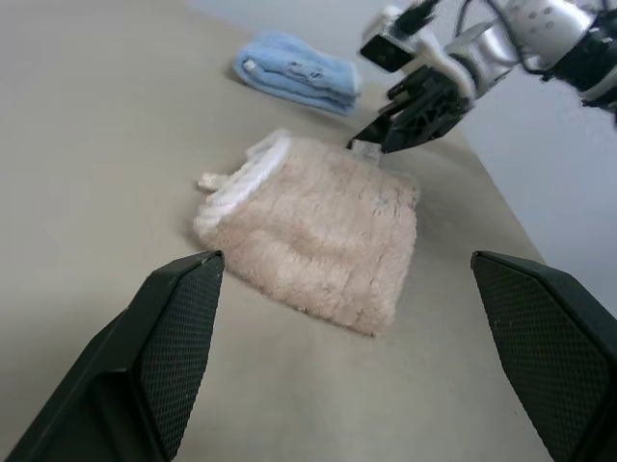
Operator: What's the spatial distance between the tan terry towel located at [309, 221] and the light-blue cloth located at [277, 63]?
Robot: roughly 26.1 centimetres
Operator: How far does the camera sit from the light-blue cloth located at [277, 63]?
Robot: Roughly 40.0 centimetres from the viewpoint.
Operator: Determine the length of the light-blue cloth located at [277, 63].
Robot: 13.2 centimetres, roughly.
